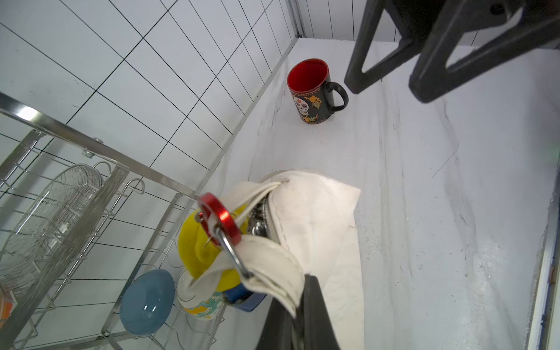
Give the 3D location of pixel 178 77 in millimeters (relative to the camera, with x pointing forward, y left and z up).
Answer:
(459, 261, 216)

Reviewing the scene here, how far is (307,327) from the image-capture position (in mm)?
62

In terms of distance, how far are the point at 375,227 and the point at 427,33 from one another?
326 mm

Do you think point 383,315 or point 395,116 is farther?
point 395,116

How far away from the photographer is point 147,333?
35.6 cm

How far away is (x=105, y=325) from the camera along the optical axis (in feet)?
1.404

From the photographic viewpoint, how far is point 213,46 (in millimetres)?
506

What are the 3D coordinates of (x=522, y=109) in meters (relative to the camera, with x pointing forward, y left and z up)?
(0.391, -0.462, 0.124)

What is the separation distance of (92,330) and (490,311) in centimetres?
75.7

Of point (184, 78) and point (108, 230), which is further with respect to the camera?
point (184, 78)

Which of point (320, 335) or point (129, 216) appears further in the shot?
point (129, 216)

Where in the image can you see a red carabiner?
(223, 216)

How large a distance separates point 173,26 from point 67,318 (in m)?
0.592

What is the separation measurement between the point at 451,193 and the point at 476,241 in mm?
83

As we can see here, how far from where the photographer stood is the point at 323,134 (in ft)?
1.653

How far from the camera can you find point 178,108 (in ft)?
1.573

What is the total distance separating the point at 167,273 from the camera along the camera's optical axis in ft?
1.372

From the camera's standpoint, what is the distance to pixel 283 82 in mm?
625
